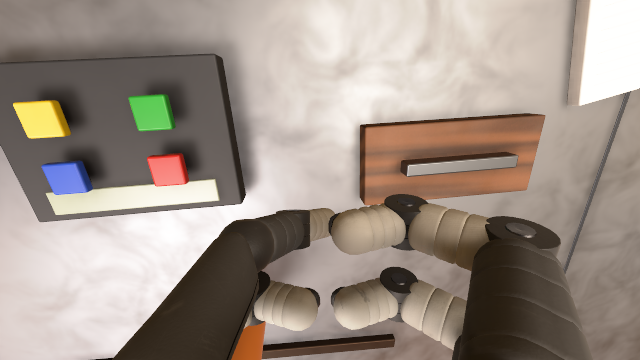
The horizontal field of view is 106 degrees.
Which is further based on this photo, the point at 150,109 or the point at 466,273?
the point at 466,273

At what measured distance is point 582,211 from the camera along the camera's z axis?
0.308 metres

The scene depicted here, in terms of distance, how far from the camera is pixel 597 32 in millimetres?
222

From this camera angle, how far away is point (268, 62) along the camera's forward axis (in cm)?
21.6

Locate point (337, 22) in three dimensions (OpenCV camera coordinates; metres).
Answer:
(0.015, -0.137, 0.211)

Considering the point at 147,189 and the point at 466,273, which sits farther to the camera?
the point at 466,273

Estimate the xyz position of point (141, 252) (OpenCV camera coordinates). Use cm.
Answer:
(-19.4, 7.9, 26.5)

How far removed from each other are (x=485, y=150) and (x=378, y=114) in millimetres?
112

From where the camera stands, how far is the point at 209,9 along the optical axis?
19.8cm

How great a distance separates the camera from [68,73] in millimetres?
183

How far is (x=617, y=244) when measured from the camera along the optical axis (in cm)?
33.4

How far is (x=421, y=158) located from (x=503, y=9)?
0.495ft

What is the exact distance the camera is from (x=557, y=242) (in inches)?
2.56

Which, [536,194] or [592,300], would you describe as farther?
[592,300]

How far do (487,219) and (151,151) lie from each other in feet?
0.785

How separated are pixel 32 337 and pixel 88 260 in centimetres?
13.7

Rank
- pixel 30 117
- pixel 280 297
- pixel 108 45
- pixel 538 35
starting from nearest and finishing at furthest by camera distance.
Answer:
pixel 280 297 → pixel 30 117 → pixel 108 45 → pixel 538 35

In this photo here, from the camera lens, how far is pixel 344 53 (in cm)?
22.0

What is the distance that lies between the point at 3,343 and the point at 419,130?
1.725 feet

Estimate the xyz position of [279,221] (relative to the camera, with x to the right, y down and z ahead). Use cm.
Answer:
(-1.6, 1.6, 9.3)

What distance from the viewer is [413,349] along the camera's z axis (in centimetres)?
36.3

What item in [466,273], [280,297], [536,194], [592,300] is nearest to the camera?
[280,297]

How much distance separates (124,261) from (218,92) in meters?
0.218
